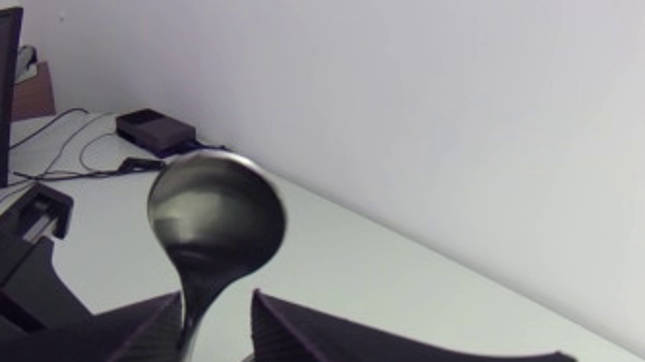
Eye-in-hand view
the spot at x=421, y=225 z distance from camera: 31.7 inches
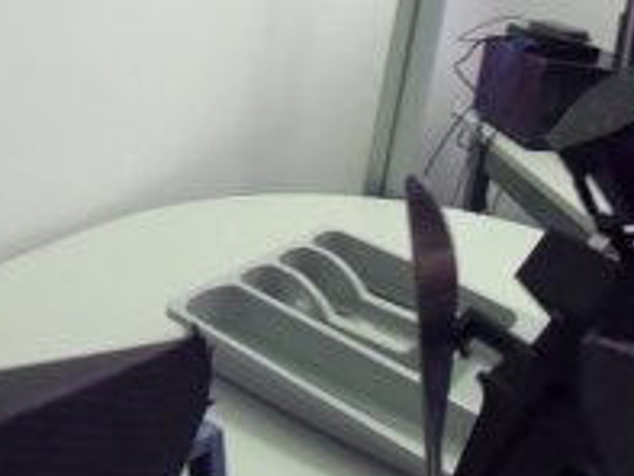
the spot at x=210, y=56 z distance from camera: 40.9 inches
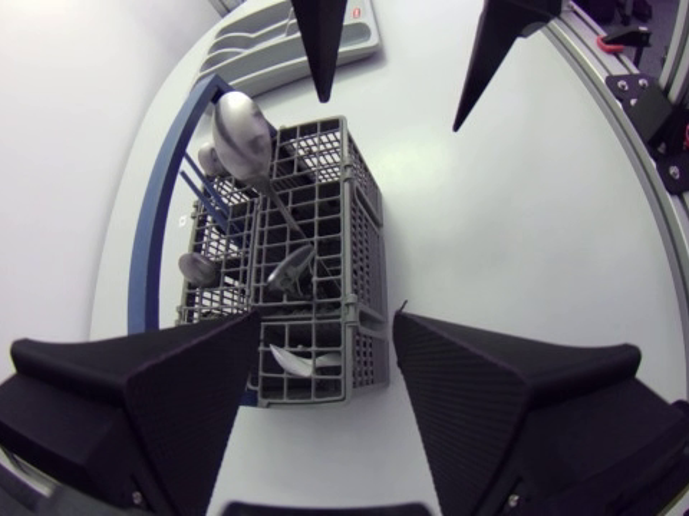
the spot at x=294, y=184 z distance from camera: 9.8 inches
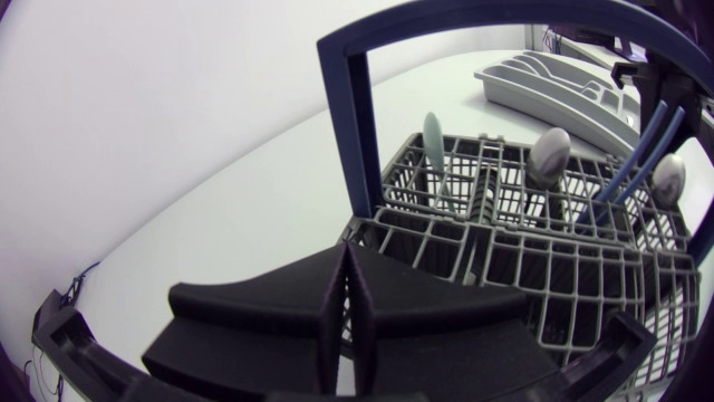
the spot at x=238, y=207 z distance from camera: 14.6 inches
